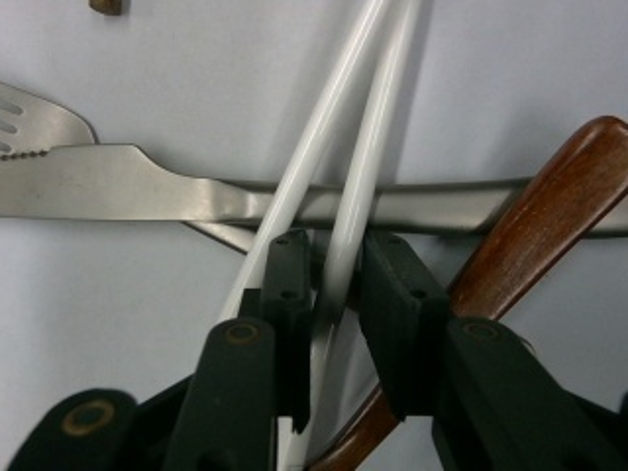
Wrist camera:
the steel knife at pixel (81, 185) depth (mm): 116
depth reading for the point at (485, 150) (mm): 109
foreground pick, the point at (146, 375) vs the wooden handle at pixel (562, 197): wooden handle at pixel (562, 197)
the point at (554, 179) camera range (mm): 82
lens-to-point at (387, 417) distance (mm): 99
deeper object, the point at (377, 324) vs the point at (163, 287): point at (163, 287)
